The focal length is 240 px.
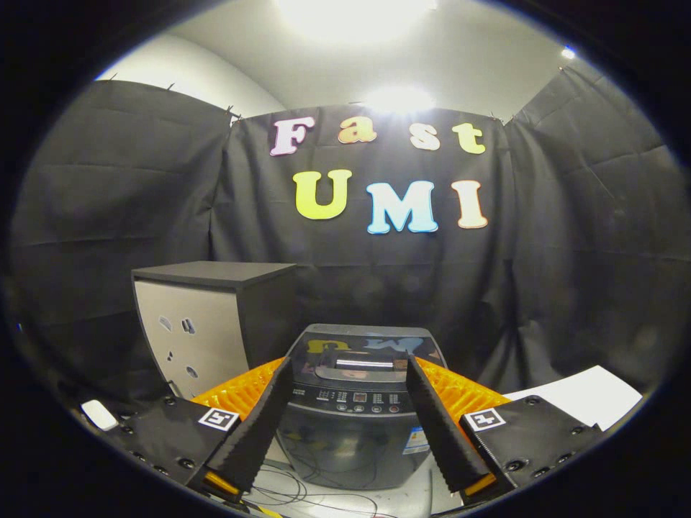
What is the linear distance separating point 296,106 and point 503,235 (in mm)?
2761

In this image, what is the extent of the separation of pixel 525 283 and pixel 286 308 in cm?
104.5

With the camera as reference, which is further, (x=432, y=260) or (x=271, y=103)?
(x=271, y=103)

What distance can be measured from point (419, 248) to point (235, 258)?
0.95m

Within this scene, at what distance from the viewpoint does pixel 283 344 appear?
55.5 cm

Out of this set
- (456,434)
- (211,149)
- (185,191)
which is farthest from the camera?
(211,149)

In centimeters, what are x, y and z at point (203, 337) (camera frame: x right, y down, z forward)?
(-30.5, 18.7, 40.9)

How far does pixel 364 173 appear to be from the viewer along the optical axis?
117.1cm

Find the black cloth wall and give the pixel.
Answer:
[573, 237]

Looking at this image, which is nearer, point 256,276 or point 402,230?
point 256,276

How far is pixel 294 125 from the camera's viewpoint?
4.071ft

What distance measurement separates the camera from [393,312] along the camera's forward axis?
1.12 m

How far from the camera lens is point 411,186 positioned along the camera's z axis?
1.12 meters

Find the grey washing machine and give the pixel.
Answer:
(360, 352)

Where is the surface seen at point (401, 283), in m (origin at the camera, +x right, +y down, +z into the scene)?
(0.270, 0.133, 1.115)

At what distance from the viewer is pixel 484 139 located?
1.07 meters

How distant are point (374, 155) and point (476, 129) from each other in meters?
0.71

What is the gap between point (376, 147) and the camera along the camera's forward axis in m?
1.17

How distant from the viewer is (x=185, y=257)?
101.0cm
